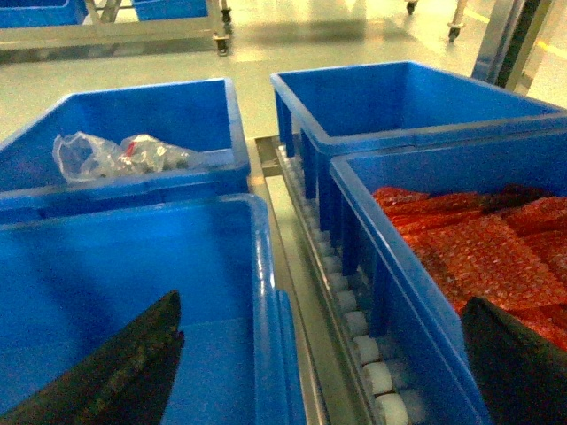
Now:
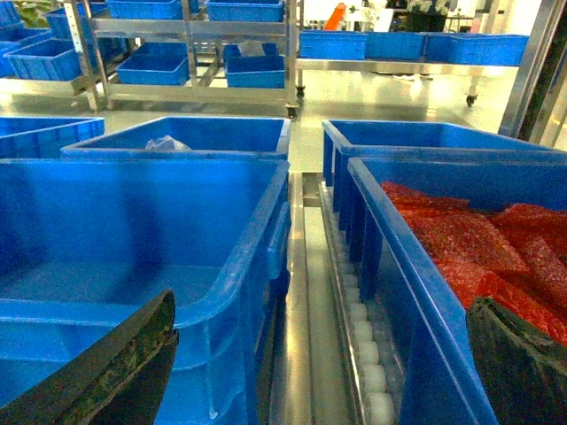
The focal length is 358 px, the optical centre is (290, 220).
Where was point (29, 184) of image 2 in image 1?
out of view
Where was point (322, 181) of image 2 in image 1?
[280, 146]
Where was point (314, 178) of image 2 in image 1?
[269, 142]
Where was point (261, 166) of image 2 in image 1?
[225, 207]
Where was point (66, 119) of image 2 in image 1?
out of view
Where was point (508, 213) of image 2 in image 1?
[529, 214]
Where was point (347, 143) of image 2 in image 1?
[324, 136]
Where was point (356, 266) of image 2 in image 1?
[351, 277]
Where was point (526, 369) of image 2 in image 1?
on the gripper
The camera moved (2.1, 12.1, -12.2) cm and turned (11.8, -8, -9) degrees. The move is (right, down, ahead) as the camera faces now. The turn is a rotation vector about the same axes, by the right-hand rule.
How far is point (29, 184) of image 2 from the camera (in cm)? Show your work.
Match in image 1: out of view, so can't triangulate
Depth ~ 49.3 cm
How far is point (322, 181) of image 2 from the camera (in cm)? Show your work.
Match in image 1: (280, 146)
Lens distortion: small
Without the rotation = (280, 146) rotated by (-11.8, 8, 9) degrees = (336, 224)
Disparity in y = 224 - 181 = 43 px
Pixels from centre = 224 - 220 = 4 px
Depth = (focal length * move down - pixels from centre * move ahead) / disparity = (358 * 12.1 - 4 * (-12.2)) / 43 = (4331.8 - (-48.8)) / 43 = 4380.6 / 43 = 101.9 cm
